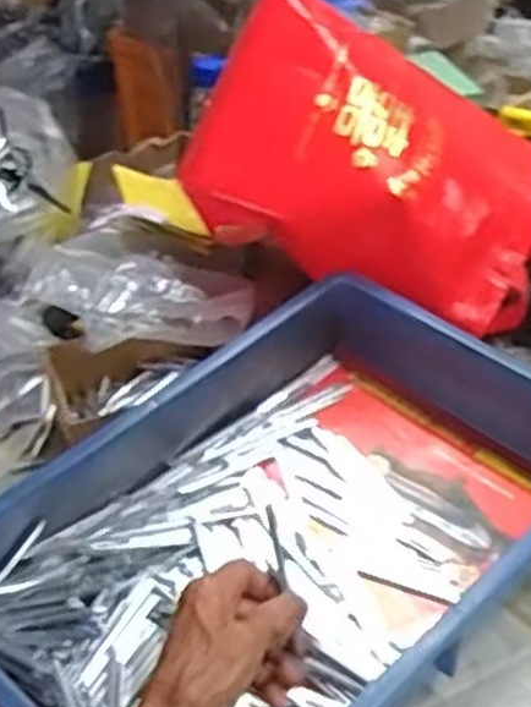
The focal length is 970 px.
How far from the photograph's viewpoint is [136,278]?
80.9 centimetres

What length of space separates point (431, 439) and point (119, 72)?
1.218 metres

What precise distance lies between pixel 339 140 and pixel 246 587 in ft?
1.325

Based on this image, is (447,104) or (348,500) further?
(447,104)

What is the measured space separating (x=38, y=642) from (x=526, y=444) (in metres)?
0.390

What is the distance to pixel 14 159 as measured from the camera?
0.951 meters

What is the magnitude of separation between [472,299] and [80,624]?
1.337 ft

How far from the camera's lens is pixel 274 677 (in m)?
0.515

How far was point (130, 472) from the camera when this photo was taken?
73.1 cm

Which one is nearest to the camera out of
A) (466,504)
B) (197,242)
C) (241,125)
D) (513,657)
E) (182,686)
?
(182,686)

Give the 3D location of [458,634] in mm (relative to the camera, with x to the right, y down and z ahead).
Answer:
(112, 163, 565)

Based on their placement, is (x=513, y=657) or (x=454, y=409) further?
(x=454, y=409)

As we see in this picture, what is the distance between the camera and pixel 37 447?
2.748 ft

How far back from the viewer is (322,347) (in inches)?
33.32

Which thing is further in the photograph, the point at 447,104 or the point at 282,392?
the point at 447,104

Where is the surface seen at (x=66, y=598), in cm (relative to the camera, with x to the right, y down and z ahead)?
(-13.2, 16.2, 64.4)

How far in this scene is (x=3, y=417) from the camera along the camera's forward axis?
867 mm

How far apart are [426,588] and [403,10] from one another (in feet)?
3.190

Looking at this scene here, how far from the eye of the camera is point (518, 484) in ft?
2.414

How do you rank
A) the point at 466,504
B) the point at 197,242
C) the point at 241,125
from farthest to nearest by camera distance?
the point at 197,242 > the point at 241,125 > the point at 466,504

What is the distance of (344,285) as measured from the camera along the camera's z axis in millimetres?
817

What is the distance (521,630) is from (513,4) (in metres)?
1.328

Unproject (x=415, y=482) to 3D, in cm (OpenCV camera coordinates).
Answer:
(11.5, 9.9, 74.7)
